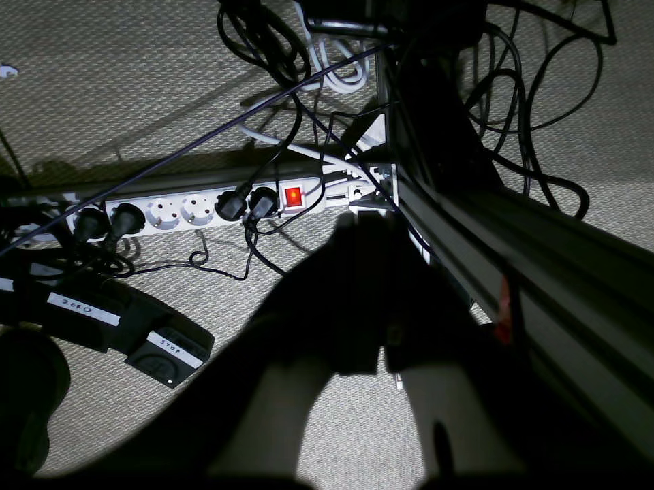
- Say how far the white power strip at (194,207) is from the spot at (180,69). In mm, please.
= 172
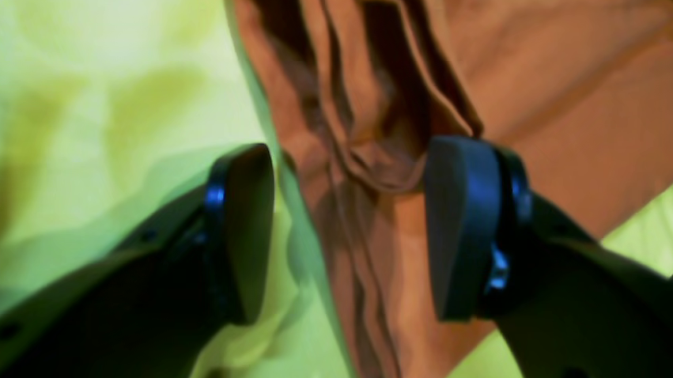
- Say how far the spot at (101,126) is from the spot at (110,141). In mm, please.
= 4
